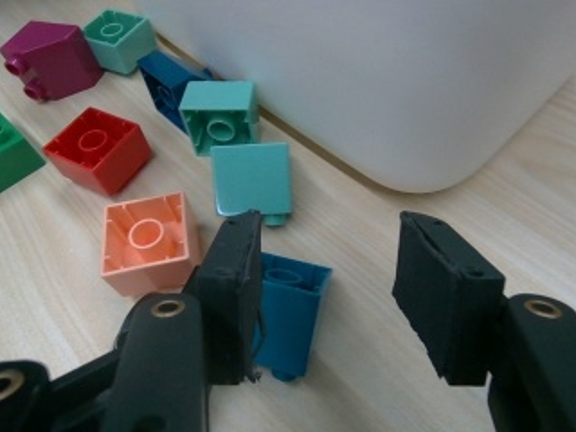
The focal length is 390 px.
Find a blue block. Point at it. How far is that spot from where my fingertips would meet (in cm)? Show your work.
Where the fingertips would meet: pixel (327, 238), depth ≈ 11.2 cm
Blue block: pixel (296, 279), depth ≈ 14.0 cm
Ahead = object depth − fingertip depth = 14.0 − 11.2 = 2.8 cm
Right of the fingertips ≈ -0.9 cm
Down from the fingertips ≈ 1.6 cm
Total distance = √(ahead² + right² + down²) = √(2.8² + (-0.9)² + 1.6²) = 3.3 cm
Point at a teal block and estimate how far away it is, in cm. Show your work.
Location: (218, 103)
Edge pixels: (184, 122), (254, 104)
Apparent size = √((254 − 184)² + (122 − 104)²) = 72 px
True size ≈ 3.4 cm
Distance = focal length × true size ÷ apparent size = 390 × 3.4 ÷ 72 = 18.4 cm
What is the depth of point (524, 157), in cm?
18.9
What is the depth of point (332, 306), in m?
0.151
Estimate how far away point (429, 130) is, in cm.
13.9
